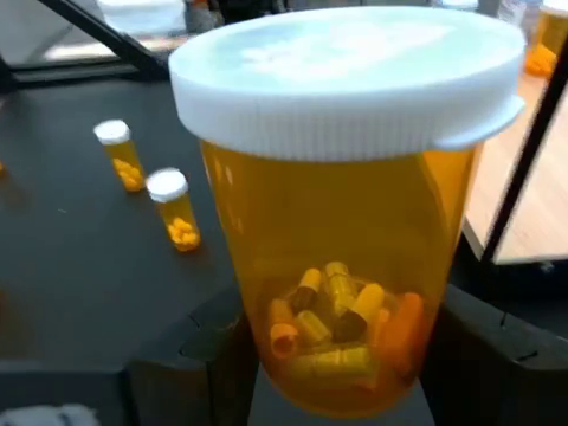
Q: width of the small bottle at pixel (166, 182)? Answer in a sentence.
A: A grasp on the small bottle at pixel (166, 182) requires a jaw opening of about 23 mm.
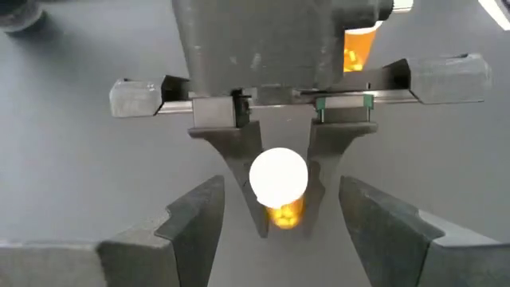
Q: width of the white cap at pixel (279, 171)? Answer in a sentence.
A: A grasp on the white cap at pixel (279, 171) requires a jaw opening of about 27 mm.
